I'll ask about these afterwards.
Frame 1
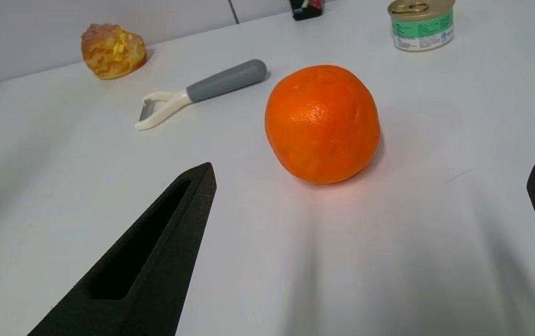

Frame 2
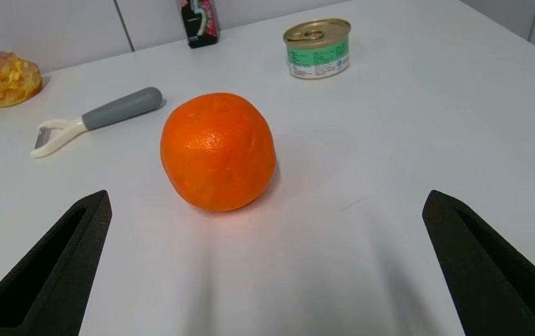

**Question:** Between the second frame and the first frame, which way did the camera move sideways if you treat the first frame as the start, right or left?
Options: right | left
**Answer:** right

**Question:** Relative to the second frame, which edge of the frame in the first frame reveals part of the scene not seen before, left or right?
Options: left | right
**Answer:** left

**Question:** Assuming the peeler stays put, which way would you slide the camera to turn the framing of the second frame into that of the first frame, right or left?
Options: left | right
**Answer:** left

